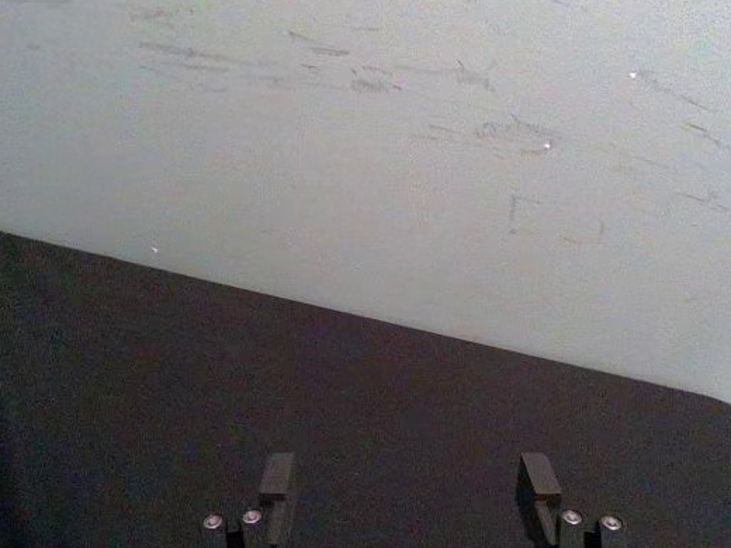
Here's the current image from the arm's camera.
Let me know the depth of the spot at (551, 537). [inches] About 5.1 in.
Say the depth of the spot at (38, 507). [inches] About 9.5 in.
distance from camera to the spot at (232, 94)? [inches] About 14.6 in.
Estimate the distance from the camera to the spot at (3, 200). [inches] About 16.8 in.
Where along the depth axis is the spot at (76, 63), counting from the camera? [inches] About 14.8 in.
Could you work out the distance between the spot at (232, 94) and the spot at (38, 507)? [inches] About 10.3 in.
